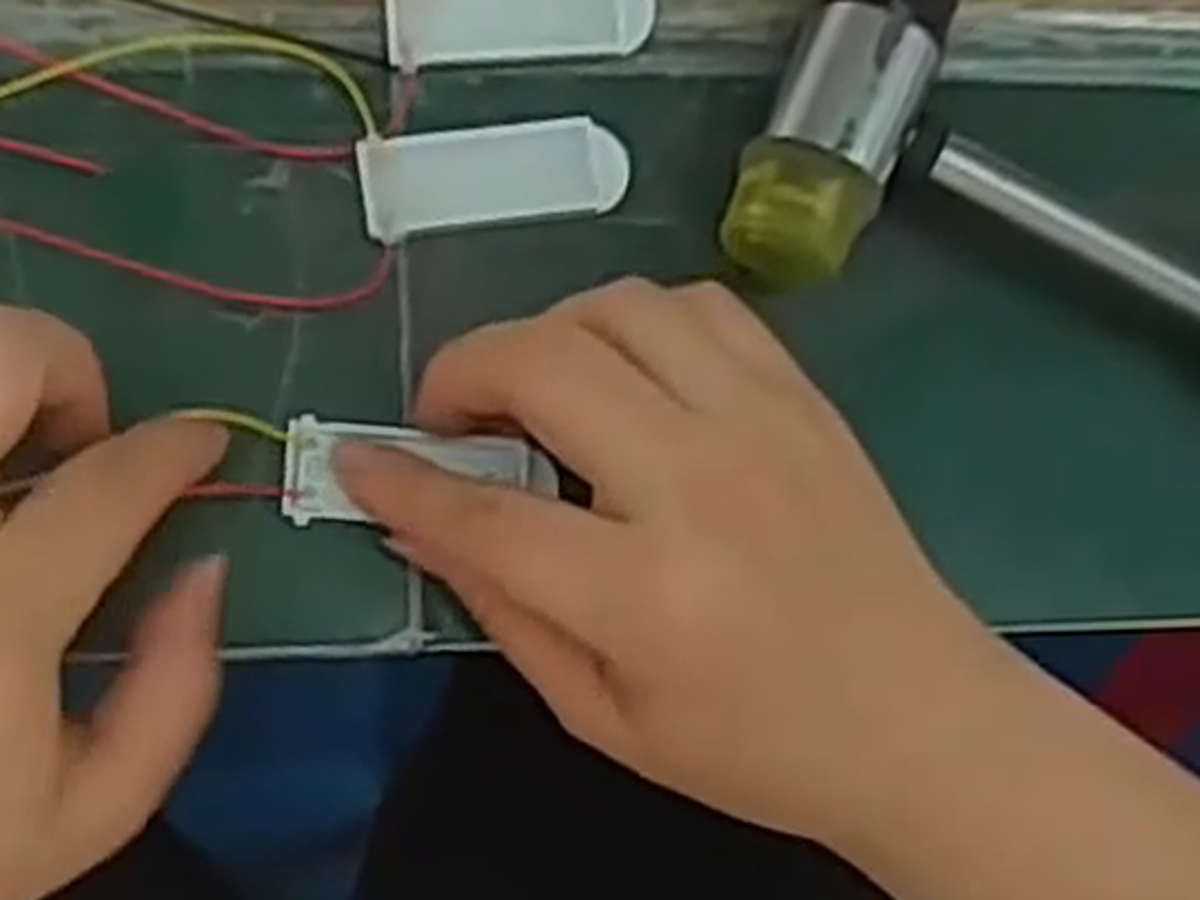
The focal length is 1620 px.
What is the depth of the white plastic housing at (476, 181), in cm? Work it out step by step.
Edge pixels: (360, 195), (629, 161)
Physical span ≈ 5.8 cm
Apparent span = √((629 - 360)² + (195 - 161)²) = 271 px
Depth = focal length · physical span / apparent span = 1620 · 5.8 / 271 = 34.7 cm
